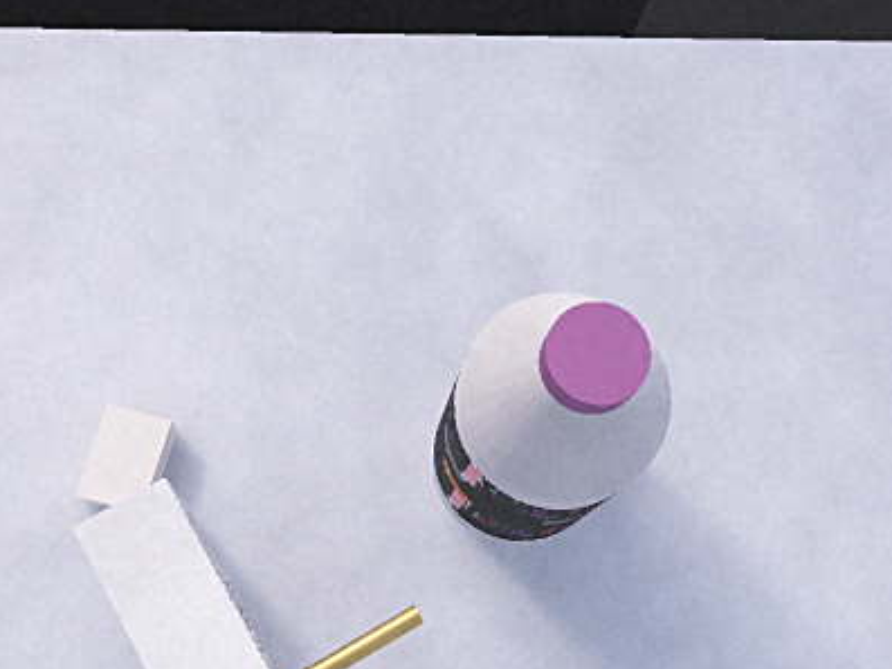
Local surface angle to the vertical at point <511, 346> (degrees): 32
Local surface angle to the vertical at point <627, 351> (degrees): 90
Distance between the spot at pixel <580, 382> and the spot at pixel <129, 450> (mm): 213
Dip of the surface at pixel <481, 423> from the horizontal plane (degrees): 59
